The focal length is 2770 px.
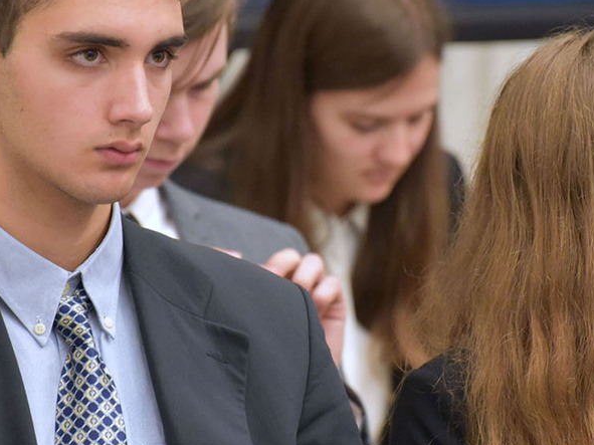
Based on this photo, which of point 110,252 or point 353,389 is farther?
point 353,389

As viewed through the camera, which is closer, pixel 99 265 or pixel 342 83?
pixel 99 265

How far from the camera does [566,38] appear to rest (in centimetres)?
437

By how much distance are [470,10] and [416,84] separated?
1.05 meters

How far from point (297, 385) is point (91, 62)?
610 millimetres

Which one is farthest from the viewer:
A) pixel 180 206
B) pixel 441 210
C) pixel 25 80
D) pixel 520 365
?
pixel 441 210

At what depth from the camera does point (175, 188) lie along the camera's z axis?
5558mm

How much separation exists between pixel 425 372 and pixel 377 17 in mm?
2028

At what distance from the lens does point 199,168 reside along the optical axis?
20.9ft

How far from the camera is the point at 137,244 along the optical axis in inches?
149

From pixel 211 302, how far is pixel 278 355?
0.39ft

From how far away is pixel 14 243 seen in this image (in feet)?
11.4

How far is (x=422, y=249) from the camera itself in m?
6.42

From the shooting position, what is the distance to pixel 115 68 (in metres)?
3.43

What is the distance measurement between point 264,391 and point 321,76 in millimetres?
2556

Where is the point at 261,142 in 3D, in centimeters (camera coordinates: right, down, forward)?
(-8, -18, 627)

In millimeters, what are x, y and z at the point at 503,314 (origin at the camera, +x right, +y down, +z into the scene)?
(312, 140, 4188)

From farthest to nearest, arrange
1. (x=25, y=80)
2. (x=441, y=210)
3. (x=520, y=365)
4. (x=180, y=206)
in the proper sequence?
(x=441, y=210)
(x=180, y=206)
(x=520, y=365)
(x=25, y=80)

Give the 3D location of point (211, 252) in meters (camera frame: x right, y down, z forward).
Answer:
(-0.12, 0.04, 4.00)

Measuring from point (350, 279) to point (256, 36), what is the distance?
60 cm

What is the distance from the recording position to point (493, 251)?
428 cm

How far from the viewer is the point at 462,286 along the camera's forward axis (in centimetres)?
440

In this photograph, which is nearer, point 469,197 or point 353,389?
point 469,197
